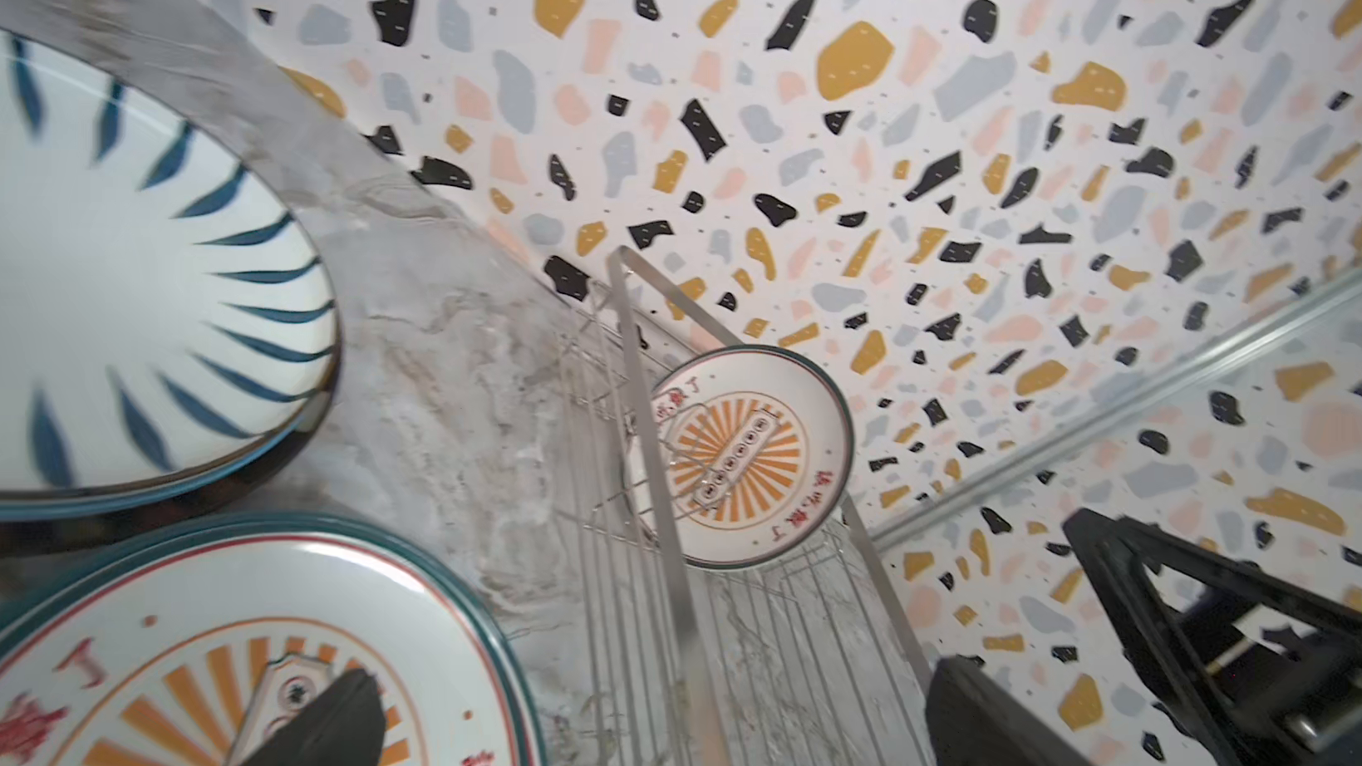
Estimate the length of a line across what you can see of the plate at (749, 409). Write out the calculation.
Real size: about 16.7 cm
Opposite edges: (736, 346), (781, 553)
Apparent size = sqrt((781 - 736)^2 + (553 - 346)^2) = 212 px
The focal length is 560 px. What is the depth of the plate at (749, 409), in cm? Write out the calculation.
Distance = focal length * real size / apparent size = 560 * 16.7 / 212 = 44.1 cm
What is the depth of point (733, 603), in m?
0.496
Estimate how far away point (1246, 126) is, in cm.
55.7
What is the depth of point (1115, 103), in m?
0.531
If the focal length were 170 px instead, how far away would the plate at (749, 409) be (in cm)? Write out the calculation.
Distance = focal length * real size / apparent size = 170 * 16.7 / 212 = 13.4 cm
